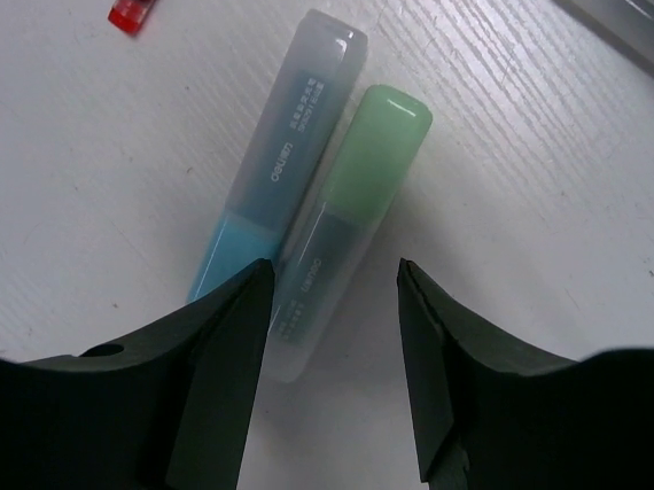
Sideways distance, fingertips to the light-blue marker @ [273, 169], in cm? Roughly is fine. Don't use digits.
left two centimetres

Tell me the along-axis distance from the gripper's tips to the pale-green marker @ [360, 185]. Measure in cm. Roughly is fine. Don't use digits.
two centimetres

How far to go forward till I'm level with the light-blue marker @ [273, 169], in cm? Roughly is fine. Don't use digits.
three centimetres

